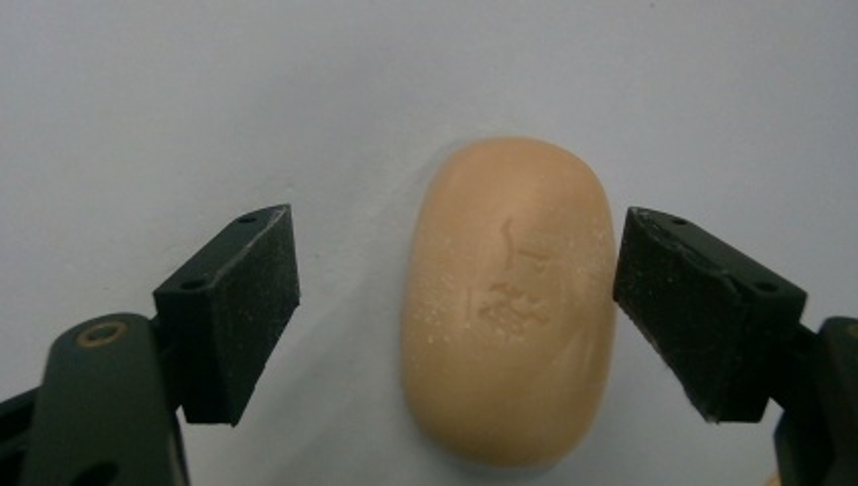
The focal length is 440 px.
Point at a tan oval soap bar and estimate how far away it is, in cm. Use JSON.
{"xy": [508, 312], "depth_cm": 11.1}
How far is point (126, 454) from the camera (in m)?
0.049
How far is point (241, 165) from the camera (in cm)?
15.1
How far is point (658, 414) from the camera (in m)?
0.131
